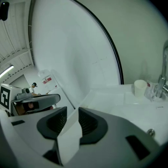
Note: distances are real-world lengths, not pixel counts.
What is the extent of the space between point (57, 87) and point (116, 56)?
41.15 inches

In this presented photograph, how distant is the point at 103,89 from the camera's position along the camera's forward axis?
375 mm

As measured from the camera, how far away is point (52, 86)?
86.7 cm

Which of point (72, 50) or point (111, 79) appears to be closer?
point (111, 79)

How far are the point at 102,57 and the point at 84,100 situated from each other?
1.081ft

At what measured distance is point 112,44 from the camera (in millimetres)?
300

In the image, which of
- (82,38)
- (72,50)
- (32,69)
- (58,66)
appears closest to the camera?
(82,38)

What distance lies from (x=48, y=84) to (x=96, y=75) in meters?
0.895

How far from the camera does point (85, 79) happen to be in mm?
480

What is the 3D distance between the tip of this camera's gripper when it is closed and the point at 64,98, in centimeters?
98.4

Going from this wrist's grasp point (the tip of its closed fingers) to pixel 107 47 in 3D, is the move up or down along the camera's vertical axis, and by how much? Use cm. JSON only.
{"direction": "up", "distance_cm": 25.6}

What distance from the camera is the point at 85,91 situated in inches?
23.10

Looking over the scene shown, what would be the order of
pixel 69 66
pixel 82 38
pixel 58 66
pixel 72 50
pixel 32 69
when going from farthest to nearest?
pixel 32 69 → pixel 58 66 → pixel 69 66 → pixel 72 50 → pixel 82 38

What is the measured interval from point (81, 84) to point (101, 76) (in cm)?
24.6

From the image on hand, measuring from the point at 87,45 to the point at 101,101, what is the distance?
1.276 feet

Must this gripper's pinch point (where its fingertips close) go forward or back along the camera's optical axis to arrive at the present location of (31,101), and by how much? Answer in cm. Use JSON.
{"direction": "back", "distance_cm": 3.0}

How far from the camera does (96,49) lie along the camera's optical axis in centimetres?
27.5

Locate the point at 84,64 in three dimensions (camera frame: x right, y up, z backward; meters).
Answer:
(0.007, 0.161, -0.395)

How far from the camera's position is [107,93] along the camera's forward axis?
0.362m

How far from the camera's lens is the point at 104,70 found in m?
0.331

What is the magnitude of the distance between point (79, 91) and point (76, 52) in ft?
1.547

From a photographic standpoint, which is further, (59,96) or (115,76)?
(115,76)

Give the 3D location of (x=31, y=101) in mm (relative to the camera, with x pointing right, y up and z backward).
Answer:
(-124, -44, -74)

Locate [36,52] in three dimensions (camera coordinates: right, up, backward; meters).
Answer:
(-1.530, 1.055, -1.011)

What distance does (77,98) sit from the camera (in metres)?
0.797

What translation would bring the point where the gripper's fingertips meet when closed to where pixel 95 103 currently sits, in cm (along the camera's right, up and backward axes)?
(10.9, -8.4, -23.5)

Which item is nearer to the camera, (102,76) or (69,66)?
(102,76)
